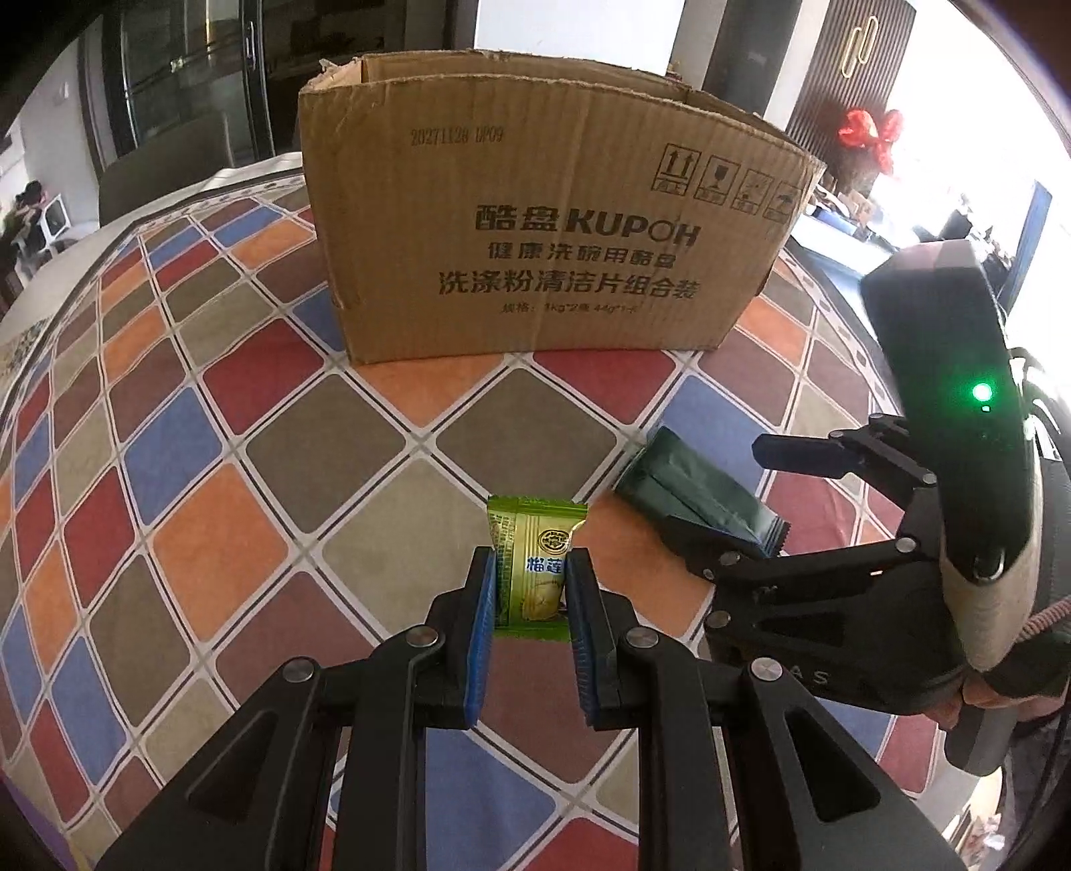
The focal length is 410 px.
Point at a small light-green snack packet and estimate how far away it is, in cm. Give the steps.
Position in the image: (529, 530)
Endpoints: (526, 636), (538, 499)
Span in the image = √((538 - 526)² + (636 - 499)²) = 138 px
Physical span ≈ 4.1 cm
Depth = focal length × physical span / span in the image = 410 × 4.1 / 138 = 12.2 cm
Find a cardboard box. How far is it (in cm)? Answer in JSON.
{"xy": [496, 201], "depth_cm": 13.8}
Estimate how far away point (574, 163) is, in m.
0.127
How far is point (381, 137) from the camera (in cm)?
10.4
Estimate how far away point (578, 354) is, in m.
0.232
